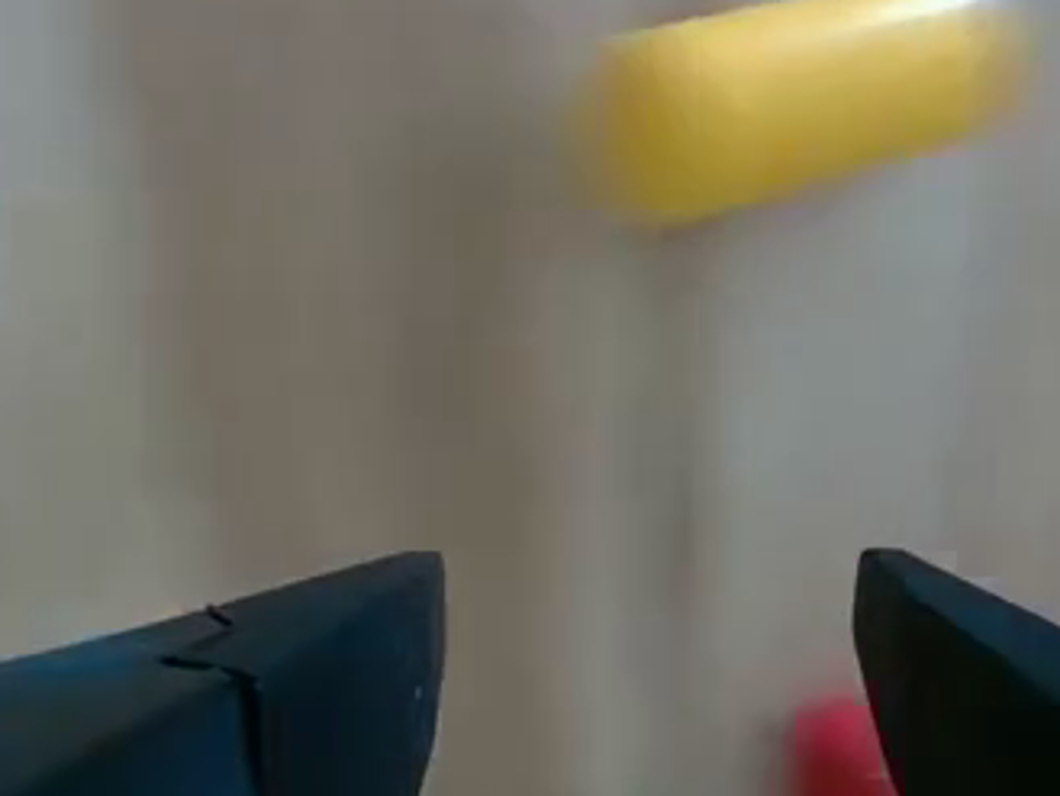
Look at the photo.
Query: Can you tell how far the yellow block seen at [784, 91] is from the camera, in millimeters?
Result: It's about 158 mm away.
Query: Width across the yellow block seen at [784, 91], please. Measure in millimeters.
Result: Probably around 29 mm.
